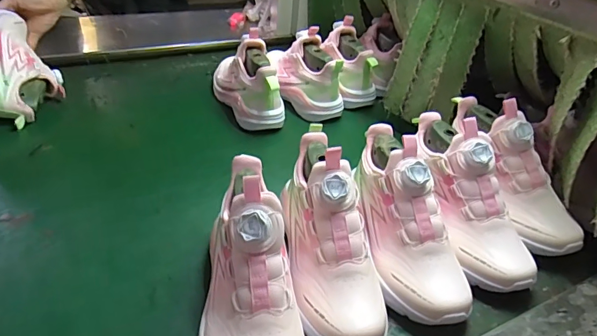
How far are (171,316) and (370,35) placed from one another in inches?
26.80

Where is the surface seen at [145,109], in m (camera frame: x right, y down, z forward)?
(-0.277, -0.106, 0.772)

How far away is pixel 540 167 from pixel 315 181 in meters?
0.318

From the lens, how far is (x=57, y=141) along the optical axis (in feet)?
2.163

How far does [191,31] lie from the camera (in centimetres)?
109.1

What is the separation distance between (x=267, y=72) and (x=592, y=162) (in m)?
0.462

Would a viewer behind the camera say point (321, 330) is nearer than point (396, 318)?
Yes

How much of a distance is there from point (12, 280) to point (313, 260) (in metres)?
0.313

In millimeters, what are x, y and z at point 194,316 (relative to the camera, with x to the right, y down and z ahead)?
(-104, 150, 432)

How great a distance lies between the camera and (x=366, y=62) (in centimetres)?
76.5

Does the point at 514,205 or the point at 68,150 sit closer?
the point at 514,205

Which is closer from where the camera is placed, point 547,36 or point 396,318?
point 396,318

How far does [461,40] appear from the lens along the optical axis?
623 mm

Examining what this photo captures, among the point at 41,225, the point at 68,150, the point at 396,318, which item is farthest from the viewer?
the point at 68,150

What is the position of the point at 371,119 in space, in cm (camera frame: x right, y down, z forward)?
(14.3, -9.5, 83.6)

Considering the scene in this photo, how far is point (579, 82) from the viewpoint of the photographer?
489mm

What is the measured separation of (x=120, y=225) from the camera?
52.4 centimetres

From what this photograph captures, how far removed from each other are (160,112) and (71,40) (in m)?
0.522

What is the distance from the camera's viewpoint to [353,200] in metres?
0.448

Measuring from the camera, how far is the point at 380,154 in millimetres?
532

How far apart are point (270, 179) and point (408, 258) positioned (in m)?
0.242

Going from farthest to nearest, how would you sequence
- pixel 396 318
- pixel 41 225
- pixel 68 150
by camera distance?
pixel 68 150 > pixel 41 225 > pixel 396 318

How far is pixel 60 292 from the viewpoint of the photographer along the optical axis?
443 millimetres
